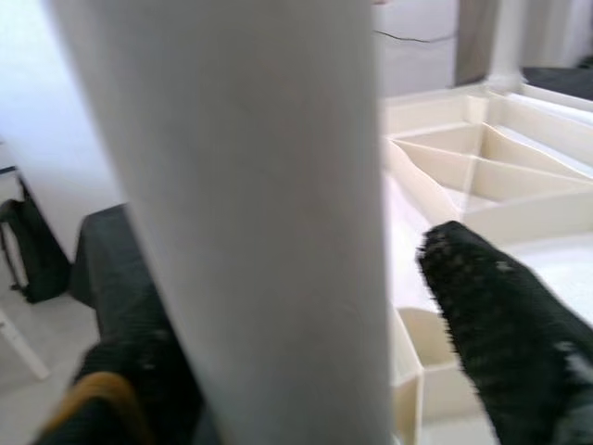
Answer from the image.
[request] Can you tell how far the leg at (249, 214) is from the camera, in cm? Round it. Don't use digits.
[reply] Five centimetres
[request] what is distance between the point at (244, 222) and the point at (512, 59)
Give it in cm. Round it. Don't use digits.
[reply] Forty-nine centimetres
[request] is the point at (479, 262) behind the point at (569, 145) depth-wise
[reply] Nope
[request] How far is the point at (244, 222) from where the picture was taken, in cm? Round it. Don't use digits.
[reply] Five centimetres
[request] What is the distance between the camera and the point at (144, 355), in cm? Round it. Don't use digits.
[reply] Six centimetres
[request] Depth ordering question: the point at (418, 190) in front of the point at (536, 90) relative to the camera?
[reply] Yep
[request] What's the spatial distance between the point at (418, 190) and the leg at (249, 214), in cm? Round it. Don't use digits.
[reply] Twenty-five centimetres
